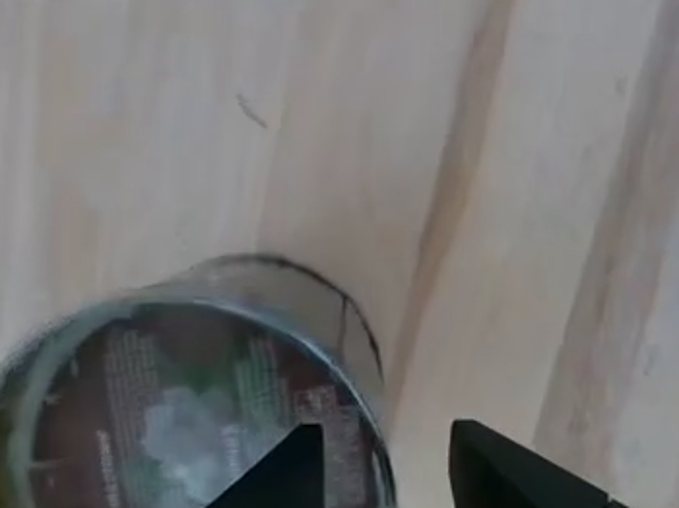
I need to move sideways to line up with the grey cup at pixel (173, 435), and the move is 3.6 cm to the left.
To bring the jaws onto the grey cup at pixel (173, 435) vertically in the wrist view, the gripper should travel 0.1 cm up.
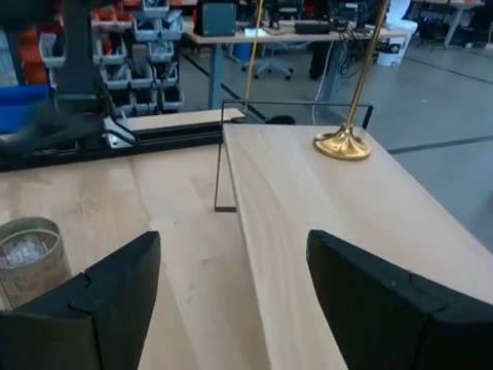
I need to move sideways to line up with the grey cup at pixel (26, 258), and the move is 18.3 cm to the left.
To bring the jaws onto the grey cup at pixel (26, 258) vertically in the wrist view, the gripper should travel 12.7 cm down.
